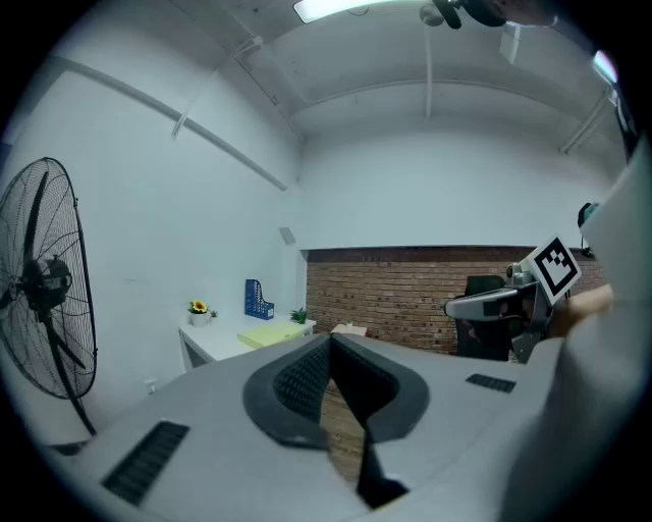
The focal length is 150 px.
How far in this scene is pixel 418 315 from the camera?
1.319 meters

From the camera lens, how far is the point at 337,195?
1596 millimetres

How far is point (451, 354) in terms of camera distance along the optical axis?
3.698 feet

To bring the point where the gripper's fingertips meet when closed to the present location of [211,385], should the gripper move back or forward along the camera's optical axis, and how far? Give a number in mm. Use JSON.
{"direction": "back", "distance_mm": 66}

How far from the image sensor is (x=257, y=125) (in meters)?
1.154

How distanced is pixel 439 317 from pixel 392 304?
485 millimetres

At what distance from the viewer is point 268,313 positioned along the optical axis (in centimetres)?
112.8

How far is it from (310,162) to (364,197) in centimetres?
92.7

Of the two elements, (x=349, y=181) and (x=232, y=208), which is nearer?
(x=232, y=208)

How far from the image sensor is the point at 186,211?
0.778m

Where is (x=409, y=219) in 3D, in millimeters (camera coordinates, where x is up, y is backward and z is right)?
(381, -1299, 766)

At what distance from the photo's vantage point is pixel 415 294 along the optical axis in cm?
135.6

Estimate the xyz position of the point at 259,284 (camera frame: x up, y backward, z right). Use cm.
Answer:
(-20.7, -124.4, -57.2)

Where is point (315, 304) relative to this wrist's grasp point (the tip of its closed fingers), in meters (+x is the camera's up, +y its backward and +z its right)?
(-0.463, -1.662, -0.137)

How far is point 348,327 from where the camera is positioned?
1501 mm

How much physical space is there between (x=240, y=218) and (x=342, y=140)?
5.131ft

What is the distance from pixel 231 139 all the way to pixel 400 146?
5.447 feet

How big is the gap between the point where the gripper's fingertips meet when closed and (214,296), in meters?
1.218

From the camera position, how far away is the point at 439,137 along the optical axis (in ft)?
3.870

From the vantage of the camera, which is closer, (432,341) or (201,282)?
(201,282)

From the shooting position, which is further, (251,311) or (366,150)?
(366,150)

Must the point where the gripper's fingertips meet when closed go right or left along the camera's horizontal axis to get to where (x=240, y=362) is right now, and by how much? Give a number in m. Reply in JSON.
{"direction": "left", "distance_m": 0.051}

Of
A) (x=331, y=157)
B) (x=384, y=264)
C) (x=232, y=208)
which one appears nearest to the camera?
(x=232, y=208)

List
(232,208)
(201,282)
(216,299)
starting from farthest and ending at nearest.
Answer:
(232,208), (216,299), (201,282)

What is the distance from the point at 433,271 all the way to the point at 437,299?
0.883 feet

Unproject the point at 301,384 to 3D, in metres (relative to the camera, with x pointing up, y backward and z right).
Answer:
(-0.067, -0.069, -0.014)

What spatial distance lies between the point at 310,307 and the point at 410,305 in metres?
1.107
